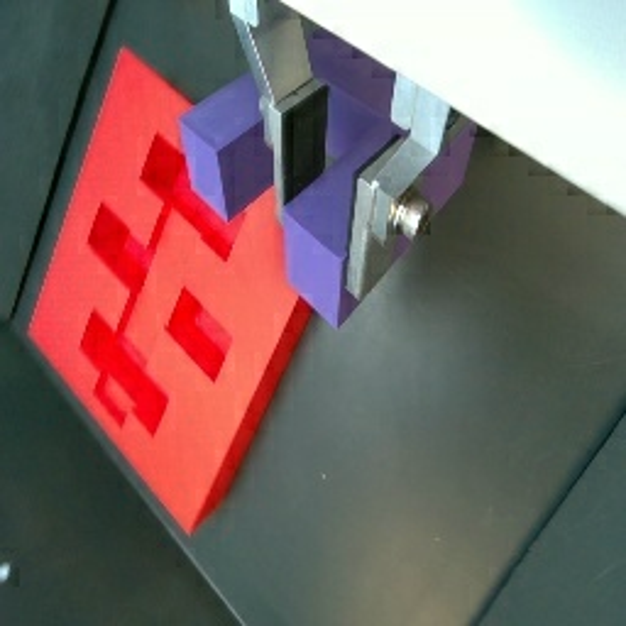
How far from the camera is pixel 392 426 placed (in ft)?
1.045

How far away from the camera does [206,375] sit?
31.6 centimetres

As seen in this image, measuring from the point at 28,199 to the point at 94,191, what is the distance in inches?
5.70

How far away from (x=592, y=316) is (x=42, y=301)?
47.6cm

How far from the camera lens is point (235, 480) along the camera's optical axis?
1.211 ft

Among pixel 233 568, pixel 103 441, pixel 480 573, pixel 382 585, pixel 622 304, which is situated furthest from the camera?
pixel 103 441

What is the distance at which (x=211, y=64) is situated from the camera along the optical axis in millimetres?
367

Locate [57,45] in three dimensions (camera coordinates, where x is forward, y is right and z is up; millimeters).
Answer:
(392, -257, 210)

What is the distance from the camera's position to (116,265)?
1.169ft

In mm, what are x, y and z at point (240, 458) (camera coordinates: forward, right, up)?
(359, -61, -101)

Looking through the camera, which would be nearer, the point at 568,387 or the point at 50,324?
the point at 568,387

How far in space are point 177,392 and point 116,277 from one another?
9.9cm

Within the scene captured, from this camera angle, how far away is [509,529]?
0.290 meters

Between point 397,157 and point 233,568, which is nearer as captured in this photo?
point 397,157

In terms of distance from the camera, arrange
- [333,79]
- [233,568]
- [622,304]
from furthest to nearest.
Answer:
[233,568]
[622,304]
[333,79]

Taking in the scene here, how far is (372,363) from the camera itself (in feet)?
1.058

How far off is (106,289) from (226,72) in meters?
0.189

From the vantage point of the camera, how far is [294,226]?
0.148 metres

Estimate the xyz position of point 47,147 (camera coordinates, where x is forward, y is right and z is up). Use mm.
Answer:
(420, -286, 139)

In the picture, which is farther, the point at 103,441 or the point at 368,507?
the point at 103,441

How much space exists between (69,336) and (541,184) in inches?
16.44

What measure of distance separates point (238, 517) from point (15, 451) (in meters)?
0.231

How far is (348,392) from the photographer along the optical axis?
33.0 centimetres
